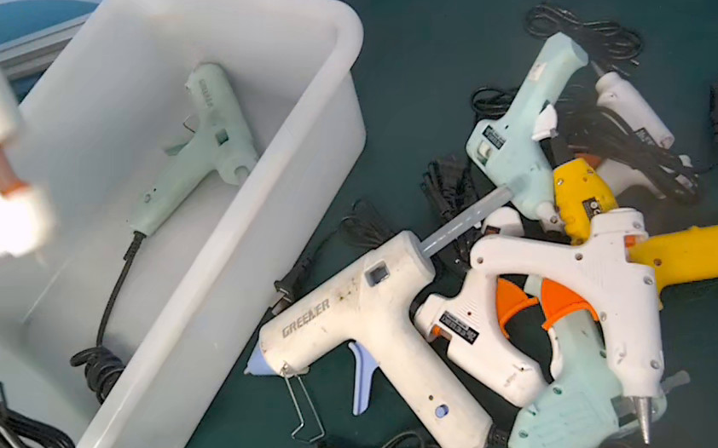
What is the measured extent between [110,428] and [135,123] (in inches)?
13.68

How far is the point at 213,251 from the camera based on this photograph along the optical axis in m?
0.381

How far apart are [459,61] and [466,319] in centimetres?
24.9

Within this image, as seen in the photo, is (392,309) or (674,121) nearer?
(392,309)

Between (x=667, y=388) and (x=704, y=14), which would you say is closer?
(x=667, y=388)

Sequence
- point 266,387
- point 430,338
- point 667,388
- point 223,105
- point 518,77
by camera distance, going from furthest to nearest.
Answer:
point 223,105, point 518,77, point 266,387, point 430,338, point 667,388

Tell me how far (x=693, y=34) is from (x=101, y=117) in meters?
0.548

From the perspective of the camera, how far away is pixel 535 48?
525 mm

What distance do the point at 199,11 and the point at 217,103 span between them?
83 millimetres

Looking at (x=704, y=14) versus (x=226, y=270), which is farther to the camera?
(x=704, y=14)

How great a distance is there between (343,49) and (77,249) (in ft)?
1.168

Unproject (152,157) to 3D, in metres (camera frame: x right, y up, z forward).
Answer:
(-0.227, 0.069, 0.625)

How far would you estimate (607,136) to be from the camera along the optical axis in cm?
43.6

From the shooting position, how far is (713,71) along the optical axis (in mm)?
458

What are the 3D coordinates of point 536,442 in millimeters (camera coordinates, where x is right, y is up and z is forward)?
(105, -119, 339)

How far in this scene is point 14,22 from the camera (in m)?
0.692

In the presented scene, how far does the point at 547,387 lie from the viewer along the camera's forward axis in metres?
0.378

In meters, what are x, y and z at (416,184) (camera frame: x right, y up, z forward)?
(0.050, 0.033, 0.500)

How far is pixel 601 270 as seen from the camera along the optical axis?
362mm

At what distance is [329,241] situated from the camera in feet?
1.650

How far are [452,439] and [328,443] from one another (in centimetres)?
9.8

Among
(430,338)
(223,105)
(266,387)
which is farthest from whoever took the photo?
(223,105)

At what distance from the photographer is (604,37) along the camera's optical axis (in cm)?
50.2
